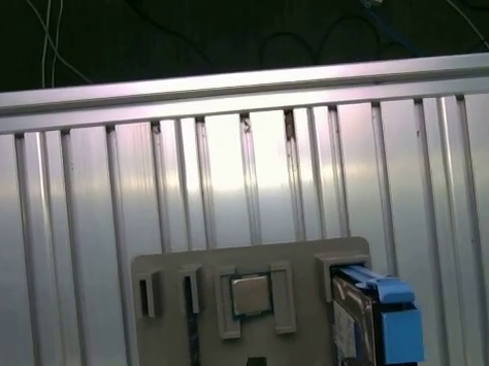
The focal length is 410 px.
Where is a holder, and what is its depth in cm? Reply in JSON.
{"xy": [303, 260], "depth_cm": 35.8}
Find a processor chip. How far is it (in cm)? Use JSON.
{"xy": [253, 296], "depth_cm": 34.7}
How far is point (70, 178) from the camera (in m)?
0.36
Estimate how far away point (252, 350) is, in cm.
35.4
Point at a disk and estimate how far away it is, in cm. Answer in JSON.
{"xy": [357, 322], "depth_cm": 24.2}
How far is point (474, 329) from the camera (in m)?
0.37
